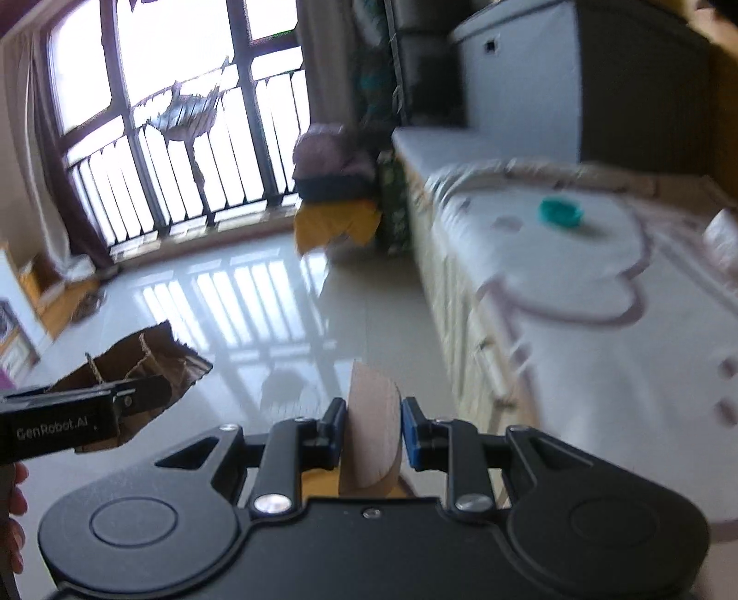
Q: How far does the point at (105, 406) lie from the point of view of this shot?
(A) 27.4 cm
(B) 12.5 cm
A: B
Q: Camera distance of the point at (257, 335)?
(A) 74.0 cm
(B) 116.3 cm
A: B
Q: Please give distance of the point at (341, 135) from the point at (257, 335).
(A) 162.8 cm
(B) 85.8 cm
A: B
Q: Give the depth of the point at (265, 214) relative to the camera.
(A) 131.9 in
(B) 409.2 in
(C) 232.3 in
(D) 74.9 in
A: D
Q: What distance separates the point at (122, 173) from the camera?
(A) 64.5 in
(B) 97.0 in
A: A
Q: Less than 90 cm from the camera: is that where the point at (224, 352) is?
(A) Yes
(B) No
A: B
